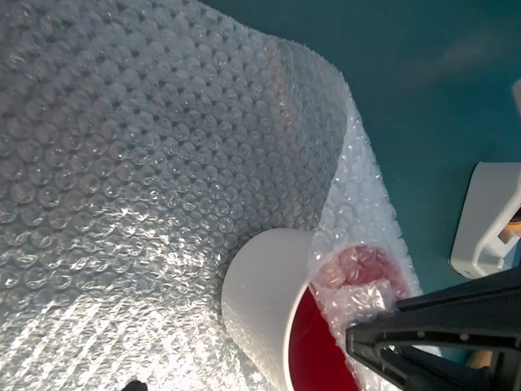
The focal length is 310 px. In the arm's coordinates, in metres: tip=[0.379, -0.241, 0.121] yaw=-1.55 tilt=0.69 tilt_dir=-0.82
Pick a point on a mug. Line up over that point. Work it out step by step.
Mug: at (260, 288)
Where the gripper would land: (186, 279)
Offset right in the picture ≈ 0.024 m
Offset up in the picture ≈ 0.004 m
Picture right, in the arm's axes = (cos(yaw), sin(yaw)) = (cos(-1.55), sin(-1.55)) = (0.021, -1.000)
Picture up, in the arm's axes = (-sin(yaw), cos(yaw)) = (1.000, 0.021)
Move = offset right × picture right + offset up × picture up = 0.024 × (0.021, -1.000) + 0.004 × (1.000, 0.021) = (0.005, -0.024) m
Goal = tip + move = (0.379, -0.241) + (0.005, -0.024) = (0.384, -0.265) m
Length of the move = √(0.005² + (-0.024)²) = 0.025 m
Lined up already (within 0.02 m)? 0.025 ≥ 0.02, so no
